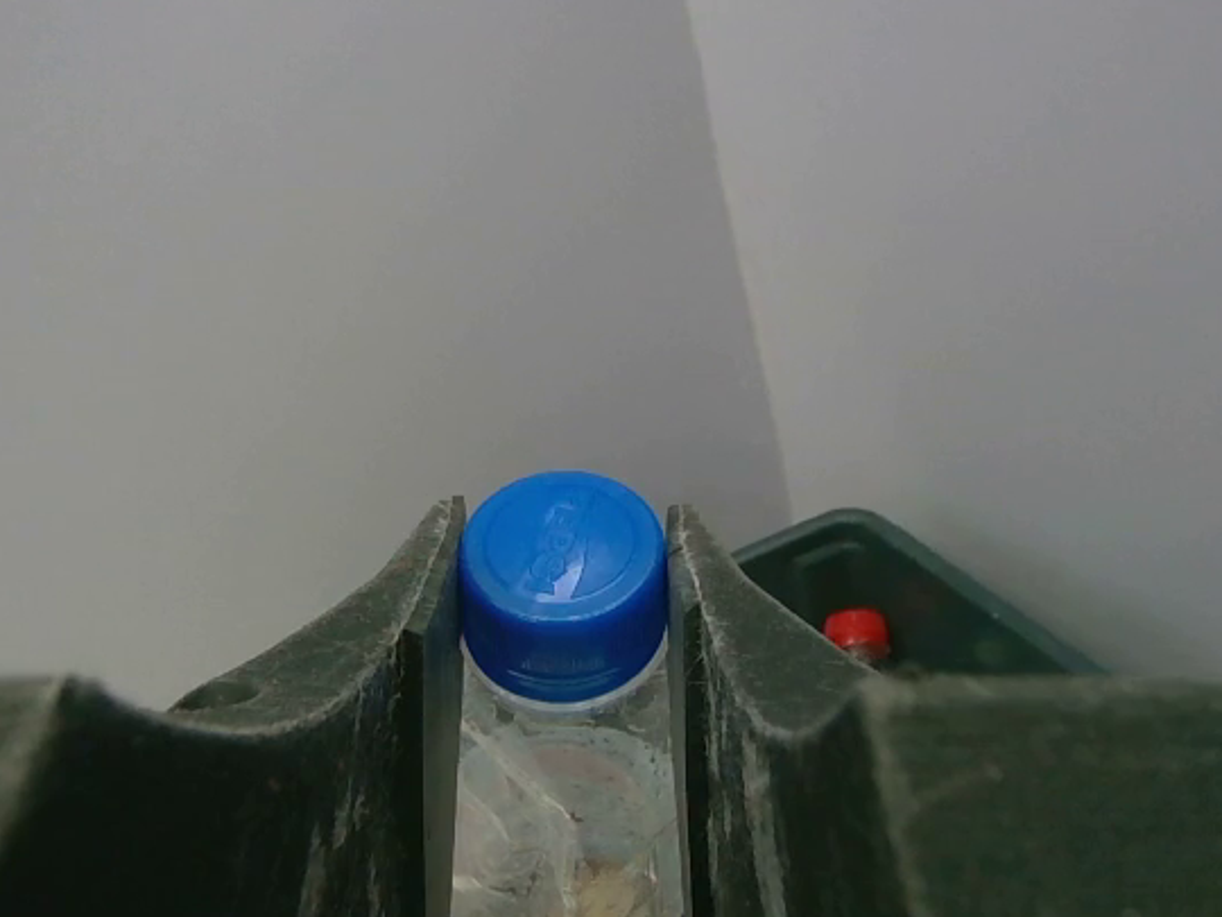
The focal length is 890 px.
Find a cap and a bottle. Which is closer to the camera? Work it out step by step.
Cap: pixel (560, 562), depth ~ 11.9 cm
Bottle: pixel (566, 845), depth ~ 14.0 cm
Depths: 11.9 < 14.0
Closer to the camera: cap
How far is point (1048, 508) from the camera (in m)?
0.407
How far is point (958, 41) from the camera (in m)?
0.350
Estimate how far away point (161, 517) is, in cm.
42.8
